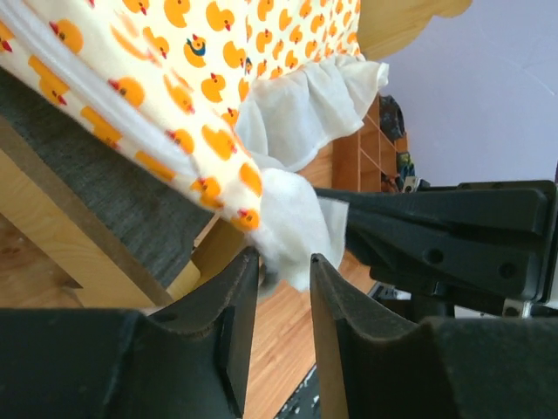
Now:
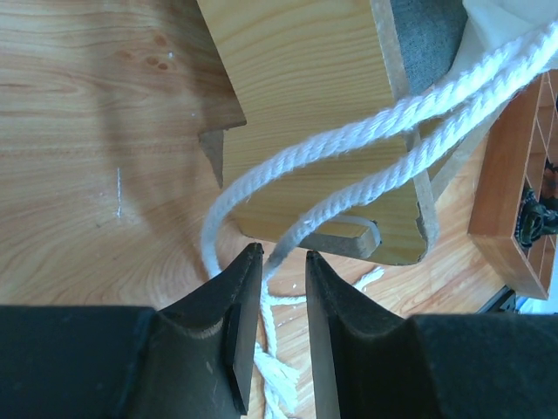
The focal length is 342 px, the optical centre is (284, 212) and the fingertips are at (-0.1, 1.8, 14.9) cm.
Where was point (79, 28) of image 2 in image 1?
out of view
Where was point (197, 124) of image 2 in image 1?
[56, 278]
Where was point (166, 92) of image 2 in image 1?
[25, 266]
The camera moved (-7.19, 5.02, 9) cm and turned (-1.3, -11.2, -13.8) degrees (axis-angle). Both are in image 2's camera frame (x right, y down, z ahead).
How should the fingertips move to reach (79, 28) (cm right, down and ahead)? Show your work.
Match in image 1: out of view, so can't triangulate
Estimated depth ≈ 13.4 cm
Right of the camera ≈ -8.2 cm
Down from the camera ≈ -7.3 cm
From the fingertips = (right, down, depth) − fingertips = (-8.2, -7.3, 13.4) − (-0.1, 1.8, 14.9) = (-8.1, -9.1, -1.5) cm
If I closed now, would that point be between the fingertips? no
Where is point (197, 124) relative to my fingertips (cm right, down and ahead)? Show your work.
Match in image 1: (56, 278)
Lens distortion: small
Without the rotation = (56, 278) rotated by (1.3, 11.2, 13.8) degrees = (135, 221)
Parallax in y = 221 − 124 = 97 px
Pixels from centre = 221 − 212 = 9 px
Depth = (focal length × move down − pixels from centre × move ahead) ÷ parallax = (342 × 5.02 − 9 × 9) ÷ 97 = (1716.84 − 81) ÷ 97 = 1635.84 ÷ 97 = 16.9 cm
Right of the camera = (x − centre x) × depth ÷ focal length = (197 − 284) × 16.9 ÷ 342 = -4.3 cm
Down from the camera = (y − centre y) × depth ÷ focal length = (124 − 212) × 16.9 ÷ 342 = -4.3 cm
From the fingertips = (right, down, depth) − fingertips = (-4.3, -4.3, 16.9) − (-0.1, 1.8, 14.9) = (-4.2, -6.1, 2.0) cm
If I closed now, would that point be between the fingertips? no
